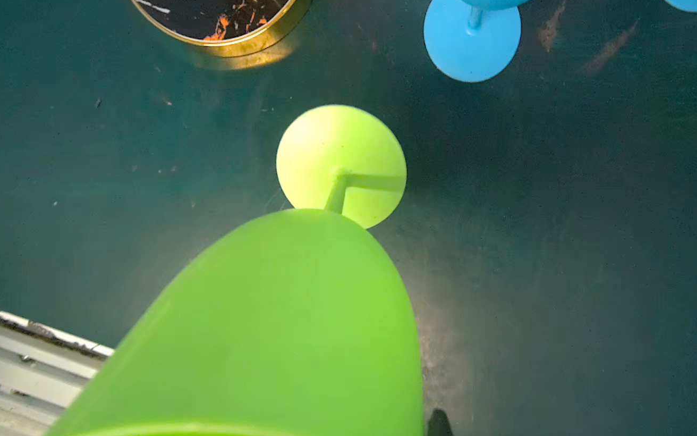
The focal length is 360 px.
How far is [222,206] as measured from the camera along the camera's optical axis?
1.057ft

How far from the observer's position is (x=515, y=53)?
0.866ft

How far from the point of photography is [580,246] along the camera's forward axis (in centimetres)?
25.5

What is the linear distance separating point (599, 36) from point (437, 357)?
270 millimetres

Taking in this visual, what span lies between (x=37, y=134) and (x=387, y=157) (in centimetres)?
31.9

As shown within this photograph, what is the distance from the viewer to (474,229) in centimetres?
27.5

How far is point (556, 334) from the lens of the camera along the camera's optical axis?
260mm

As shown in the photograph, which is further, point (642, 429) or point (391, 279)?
point (642, 429)

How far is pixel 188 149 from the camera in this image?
32.7 cm

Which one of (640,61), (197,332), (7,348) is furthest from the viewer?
(7,348)

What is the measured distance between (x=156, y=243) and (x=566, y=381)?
35.5 cm

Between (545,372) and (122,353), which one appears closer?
(122,353)

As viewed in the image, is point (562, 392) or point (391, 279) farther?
point (562, 392)

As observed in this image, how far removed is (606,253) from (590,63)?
0.140 meters

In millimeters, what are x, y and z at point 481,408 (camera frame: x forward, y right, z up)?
(276, 111, -146)

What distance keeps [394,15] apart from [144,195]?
0.813ft

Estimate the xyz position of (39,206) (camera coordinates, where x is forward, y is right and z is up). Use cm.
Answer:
(35.9, -25.3, 0.8)

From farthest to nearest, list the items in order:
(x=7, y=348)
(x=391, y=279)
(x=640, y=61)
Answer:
(x=7, y=348), (x=640, y=61), (x=391, y=279)

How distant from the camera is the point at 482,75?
0.881ft

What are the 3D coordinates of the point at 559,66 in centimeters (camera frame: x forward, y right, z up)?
(25.6, 16.5, 11.1)

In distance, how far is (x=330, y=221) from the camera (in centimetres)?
11.3

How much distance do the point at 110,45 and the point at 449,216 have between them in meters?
0.307

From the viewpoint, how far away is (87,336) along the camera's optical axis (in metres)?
0.354
